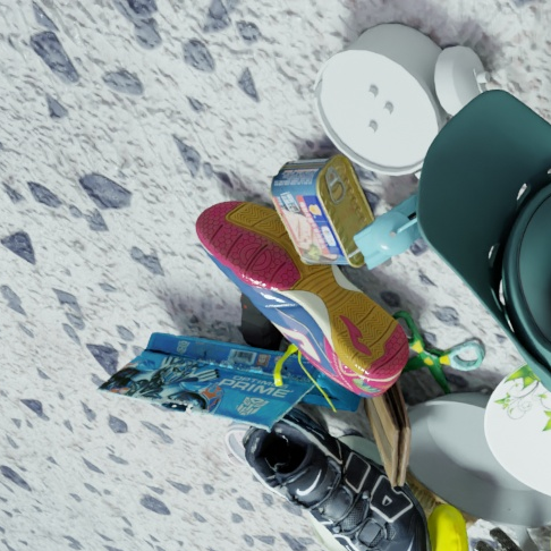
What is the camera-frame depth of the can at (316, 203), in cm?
92.4
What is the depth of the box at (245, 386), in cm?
111.7
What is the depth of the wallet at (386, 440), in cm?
106.7
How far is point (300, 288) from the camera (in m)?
0.952
